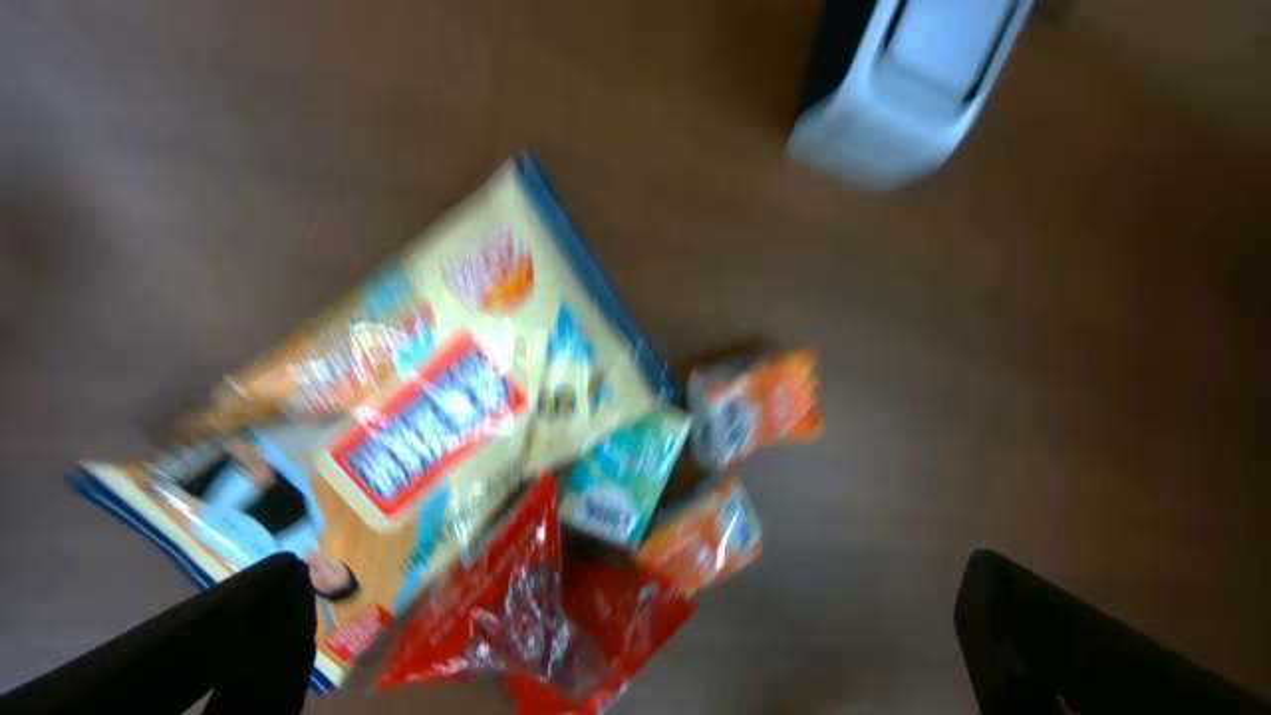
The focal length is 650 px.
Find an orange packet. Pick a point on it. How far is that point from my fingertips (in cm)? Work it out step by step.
Where the fingertips would meet: pixel (630, 587), depth ≈ 9.5 cm
Orange packet: pixel (704, 545), depth ≈ 36.0 cm
Forward = object depth - fingertip depth = 36.0 - 9.5 = 26.5 cm
Right of the fingertips ≈ 3.8 cm
Down from the fingertips ≈ 7.0 cm
Total distance = √(forward² + right² + down²) = √(26.5² + 3.8² + 7.0²) = 27.7 cm
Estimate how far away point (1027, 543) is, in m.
0.504
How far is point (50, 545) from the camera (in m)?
0.270
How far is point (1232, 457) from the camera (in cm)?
60.7
